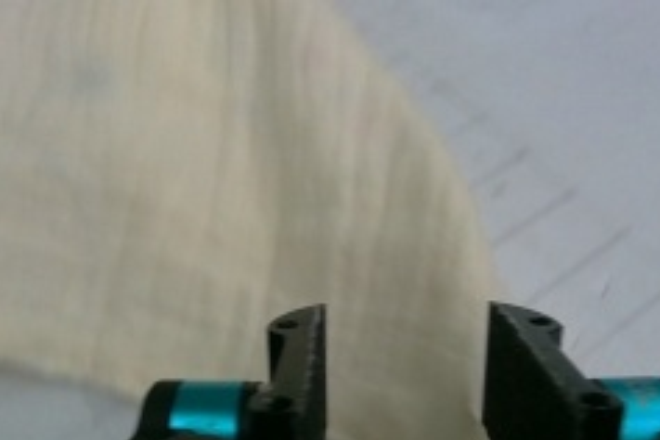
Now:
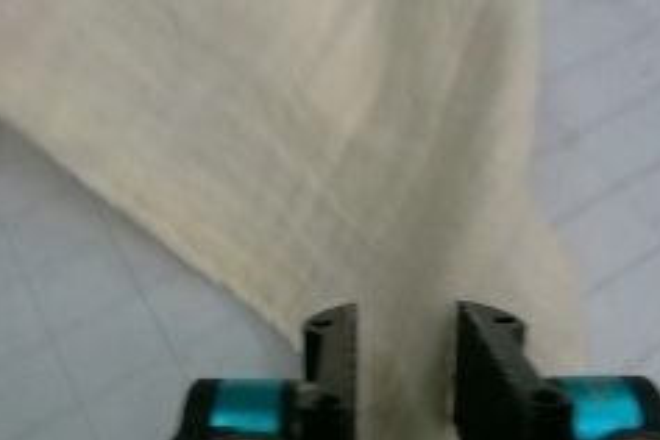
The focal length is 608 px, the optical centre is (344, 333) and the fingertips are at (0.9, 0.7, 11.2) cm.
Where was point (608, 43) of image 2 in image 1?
[442, 133]
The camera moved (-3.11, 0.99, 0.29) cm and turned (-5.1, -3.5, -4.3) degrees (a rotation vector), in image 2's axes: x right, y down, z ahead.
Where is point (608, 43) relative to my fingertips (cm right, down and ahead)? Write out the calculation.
Same point in image 1: (442, 133)
Lens distortion: small
Without the rotation = (442, 133) rotated by (5.1, 3.5, 4.3) degrees = (502, 78)
Shift in x = 502 − 608 = -106 px
Pixels from centre = 502 − 344 = 158 px
Depth = (focal length × move right − pixels from centre × move ahead) ÷ shift = (608 × (-3.11) − 158 × 0.29) ÷ (-106) = (-1890.88 − 45.82) ÷ (-106) = -1936.7 ÷ (-106) = 18.3 cm
Right of the camera = (x − centre x) × depth ÷ focal length = (608 − 344) × 18.3 ÷ 608 = 7.9 cm
Down from the camera = (y − centre y) × depth ÷ focal length = (43 − 333) × 18.3 ÷ 608 = -8.7 cm
Offset = (right, down, depth) − fingertips = (7.9, -8.7, 18.3) − (0.9, 0.7, 11.2) = (7.0, -9.4, 7.1) cm
Between the fingers? no
